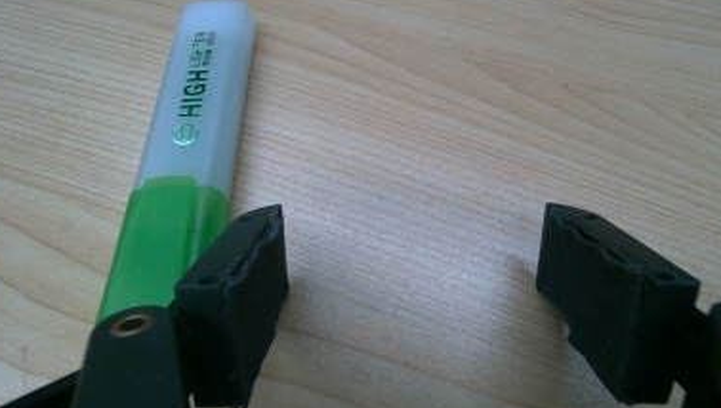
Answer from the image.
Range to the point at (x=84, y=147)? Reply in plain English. It's roughly 133 mm from the lens.
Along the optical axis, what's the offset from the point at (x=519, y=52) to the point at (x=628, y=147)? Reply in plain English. Close to -23 mm.
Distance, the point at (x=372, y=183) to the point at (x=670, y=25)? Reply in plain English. That's roughly 136 mm.
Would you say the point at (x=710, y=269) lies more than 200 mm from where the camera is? No.
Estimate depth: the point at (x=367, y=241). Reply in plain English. Close to 113 mm.
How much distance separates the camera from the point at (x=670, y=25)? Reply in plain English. Roughly 154 mm from the viewpoint.
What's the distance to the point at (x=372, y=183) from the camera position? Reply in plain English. Maybe 123 mm.
